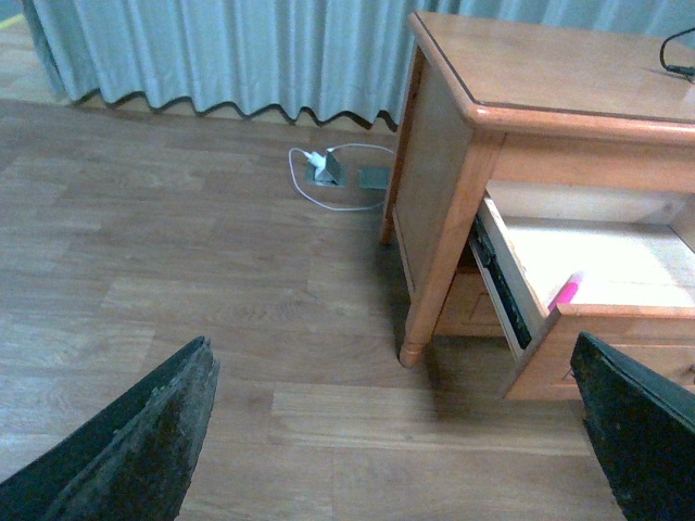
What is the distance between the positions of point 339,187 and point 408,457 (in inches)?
30.60

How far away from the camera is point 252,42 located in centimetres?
133.9

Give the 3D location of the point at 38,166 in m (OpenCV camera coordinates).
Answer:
(-0.831, -0.270, 1.156)

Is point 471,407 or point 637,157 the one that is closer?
point 637,157

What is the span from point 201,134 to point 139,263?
605mm

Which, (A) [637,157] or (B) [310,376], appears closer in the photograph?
(A) [637,157]

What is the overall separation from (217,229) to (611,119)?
0.841m

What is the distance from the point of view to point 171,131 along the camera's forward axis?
1.370m

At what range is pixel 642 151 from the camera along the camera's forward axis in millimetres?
494

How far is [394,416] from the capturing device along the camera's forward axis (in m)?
0.735

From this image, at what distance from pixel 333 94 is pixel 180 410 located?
151.2 cm

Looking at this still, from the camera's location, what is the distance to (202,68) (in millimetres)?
1372

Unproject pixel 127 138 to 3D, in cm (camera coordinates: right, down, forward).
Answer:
(-67.0, -39.2, 131.4)

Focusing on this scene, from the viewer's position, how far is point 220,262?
97.1 cm

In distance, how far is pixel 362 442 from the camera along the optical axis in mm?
695

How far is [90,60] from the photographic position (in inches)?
53.15

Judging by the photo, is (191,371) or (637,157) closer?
(191,371)

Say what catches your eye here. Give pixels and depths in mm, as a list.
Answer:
- cabinet leg [418,326]: 718 mm
